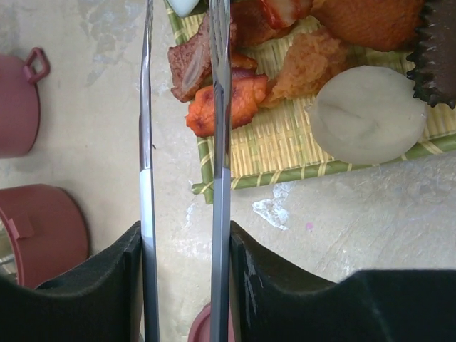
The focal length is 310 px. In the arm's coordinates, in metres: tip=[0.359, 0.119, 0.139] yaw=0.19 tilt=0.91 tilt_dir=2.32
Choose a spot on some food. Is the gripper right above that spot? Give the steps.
Food: pixel (368, 117)
Going straight down, the gripper lands at: (273, 197)
Error right in the image ≈ 0.069 m
Error up in the image ≈ 0.055 m
Image right, in the arm's axes = (cos(yaw), sin(yaw)) = (cos(0.19), sin(0.19)) = (0.982, 0.189)
Image up, in the arm's axes = (-sin(yaw), cos(yaw)) = (-0.189, 0.982)
Move = error right × image right + error up × image up = 0.069 × (0.982, 0.189) + 0.055 × (-0.189, 0.982) = (0.057, 0.067) m
Target = tip + move = (0.359, 0.119) + (0.057, 0.067) = (0.416, 0.186) m
Distance to move = √(0.057² + 0.067²) = 0.088 m
Lined up (within 0.02 m)? 0.088 ≥ 0.02, so no
